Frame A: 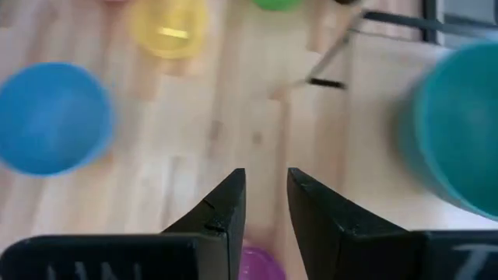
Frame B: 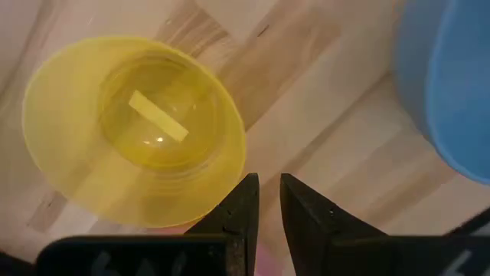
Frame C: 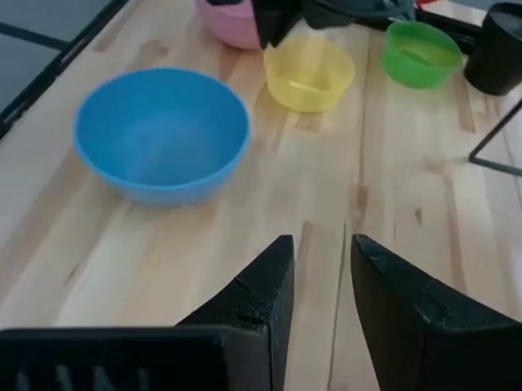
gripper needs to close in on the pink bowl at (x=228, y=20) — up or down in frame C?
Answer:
up
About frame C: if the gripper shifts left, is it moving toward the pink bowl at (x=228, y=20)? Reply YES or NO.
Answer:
YES
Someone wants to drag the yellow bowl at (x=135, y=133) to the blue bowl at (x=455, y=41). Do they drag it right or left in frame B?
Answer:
right
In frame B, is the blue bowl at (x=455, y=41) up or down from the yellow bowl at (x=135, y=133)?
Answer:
up
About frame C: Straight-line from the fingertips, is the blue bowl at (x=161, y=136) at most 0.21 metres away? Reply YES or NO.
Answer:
NO
